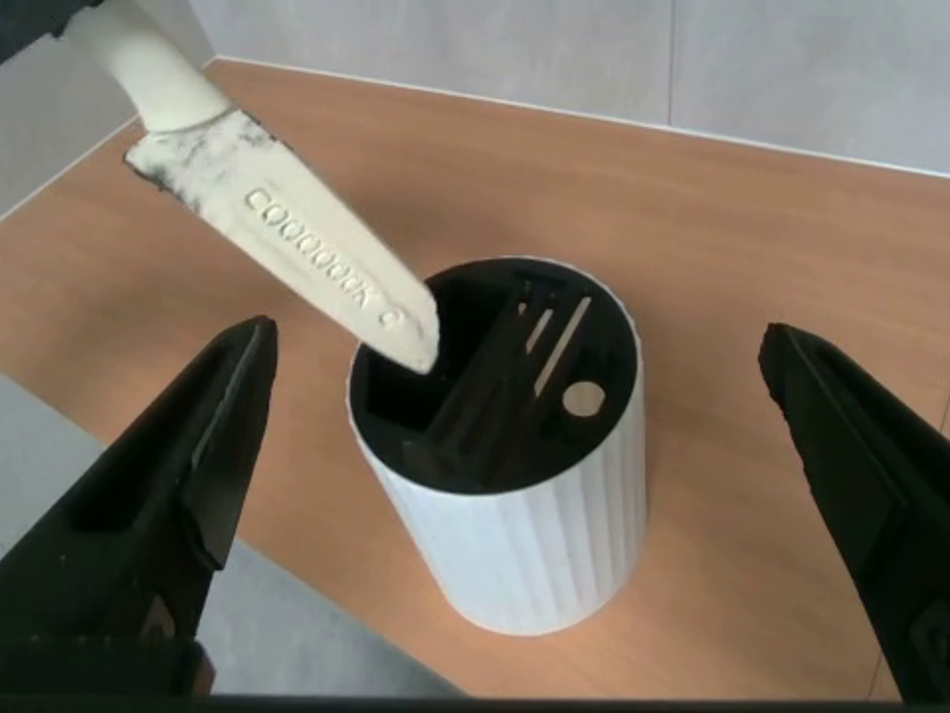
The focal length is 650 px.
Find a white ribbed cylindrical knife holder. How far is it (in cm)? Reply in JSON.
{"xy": [529, 537], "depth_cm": 30.5}
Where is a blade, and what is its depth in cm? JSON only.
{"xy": [222, 161], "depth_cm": 22.2}
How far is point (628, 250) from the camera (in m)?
0.631
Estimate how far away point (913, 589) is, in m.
0.081
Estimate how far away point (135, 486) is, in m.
0.081
